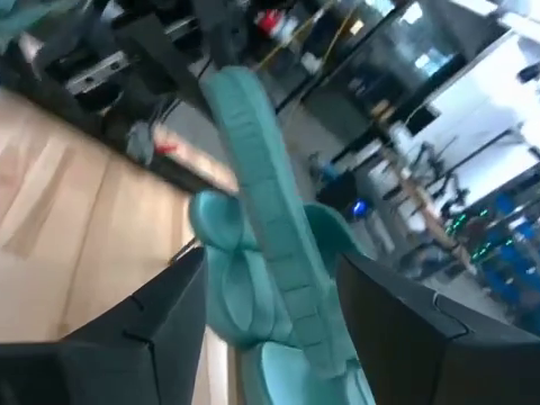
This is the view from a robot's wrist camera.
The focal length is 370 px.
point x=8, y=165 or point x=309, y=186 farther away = point x=309, y=186
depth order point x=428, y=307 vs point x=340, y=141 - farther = point x=340, y=141
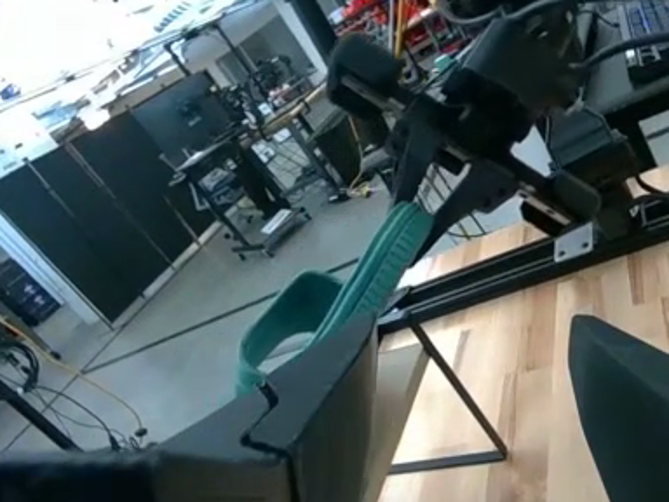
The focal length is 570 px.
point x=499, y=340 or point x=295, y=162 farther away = point x=295, y=162
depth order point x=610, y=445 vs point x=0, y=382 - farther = point x=0, y=382
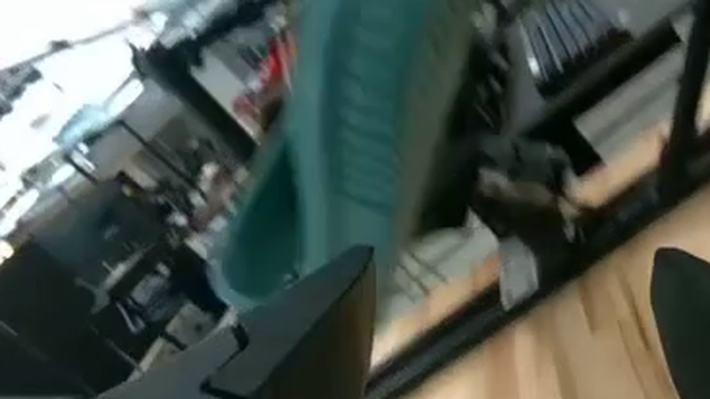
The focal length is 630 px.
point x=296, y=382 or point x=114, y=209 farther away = point x=114, y=209
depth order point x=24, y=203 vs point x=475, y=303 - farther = point x=24, y=203
